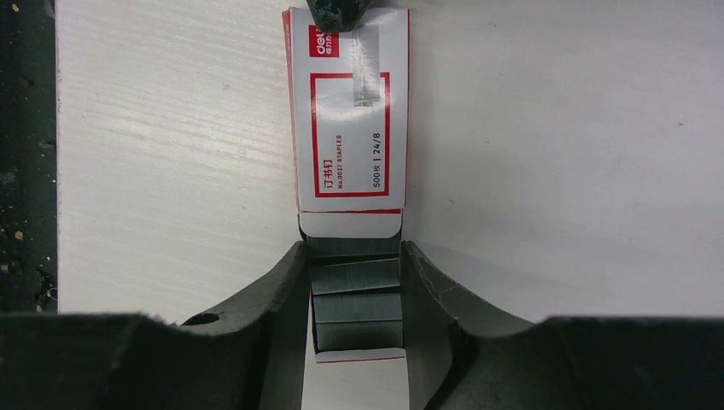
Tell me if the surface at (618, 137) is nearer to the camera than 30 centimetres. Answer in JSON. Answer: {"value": true}
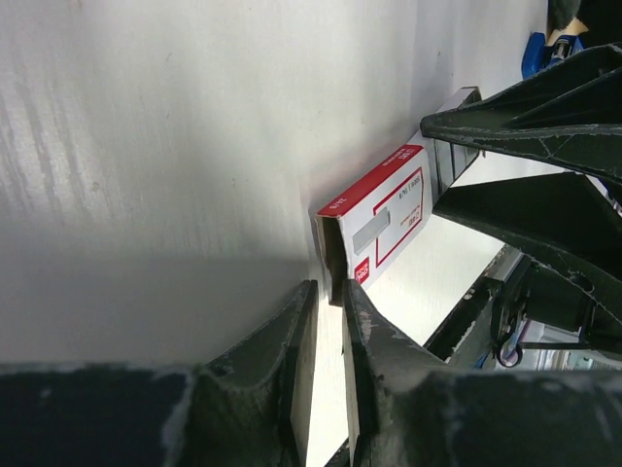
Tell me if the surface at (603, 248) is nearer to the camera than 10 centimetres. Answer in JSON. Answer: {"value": false}
